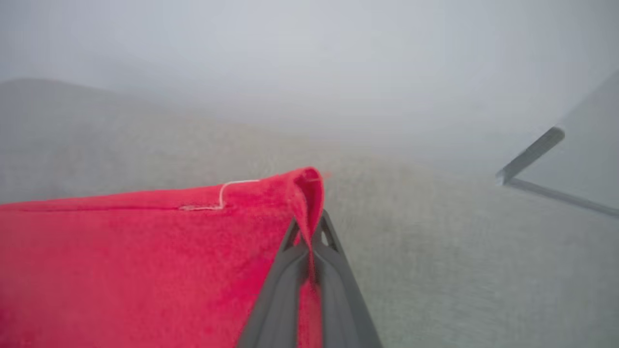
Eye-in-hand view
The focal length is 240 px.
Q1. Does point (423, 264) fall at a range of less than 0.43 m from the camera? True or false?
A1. True

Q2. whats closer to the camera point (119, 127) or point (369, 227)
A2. point (369, 227)

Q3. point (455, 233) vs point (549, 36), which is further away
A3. point (549, 36)

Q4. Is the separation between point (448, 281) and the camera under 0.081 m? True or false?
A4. False

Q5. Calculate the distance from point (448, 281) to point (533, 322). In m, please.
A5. 0.058

